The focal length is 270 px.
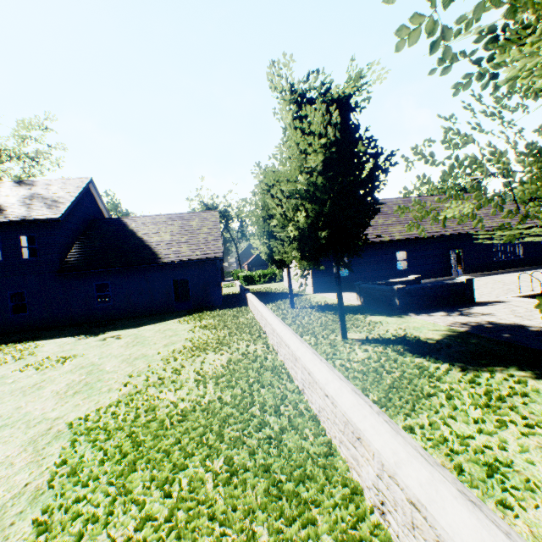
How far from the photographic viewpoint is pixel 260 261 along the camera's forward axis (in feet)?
213

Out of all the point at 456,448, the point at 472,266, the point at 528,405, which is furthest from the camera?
the point at 472,266

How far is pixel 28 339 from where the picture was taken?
45.5 feet

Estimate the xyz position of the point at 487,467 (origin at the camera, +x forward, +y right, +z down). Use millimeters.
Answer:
(2906, 2320, 2112)

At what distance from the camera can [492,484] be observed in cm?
270

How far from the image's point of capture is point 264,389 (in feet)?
17.6

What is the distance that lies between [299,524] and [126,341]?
10.4 metres

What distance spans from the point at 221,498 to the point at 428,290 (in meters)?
10.8

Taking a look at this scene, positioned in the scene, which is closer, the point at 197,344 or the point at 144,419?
the point at 144,419

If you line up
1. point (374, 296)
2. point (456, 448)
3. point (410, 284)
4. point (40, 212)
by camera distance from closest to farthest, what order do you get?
1. point (456, 448)
2. point (374, 296)
3. point (410, 284)
4. point (40, 212)

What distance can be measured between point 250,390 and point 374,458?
10.7 ft

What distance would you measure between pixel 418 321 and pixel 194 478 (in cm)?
861

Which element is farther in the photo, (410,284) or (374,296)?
(410,284)

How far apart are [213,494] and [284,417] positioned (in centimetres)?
151

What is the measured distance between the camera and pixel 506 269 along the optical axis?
22938 millimetres

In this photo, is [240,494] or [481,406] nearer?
[240,494]

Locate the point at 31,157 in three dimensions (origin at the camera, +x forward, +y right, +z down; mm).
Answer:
(32156, -28388, -13415)

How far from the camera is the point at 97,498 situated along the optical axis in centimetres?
308

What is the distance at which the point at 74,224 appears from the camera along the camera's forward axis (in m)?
20.0

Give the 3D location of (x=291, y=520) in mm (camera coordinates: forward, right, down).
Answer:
(2529, 194, 2328)

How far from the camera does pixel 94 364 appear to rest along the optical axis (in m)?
8.30

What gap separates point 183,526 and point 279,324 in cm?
489

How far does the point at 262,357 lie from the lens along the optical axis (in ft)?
23.2
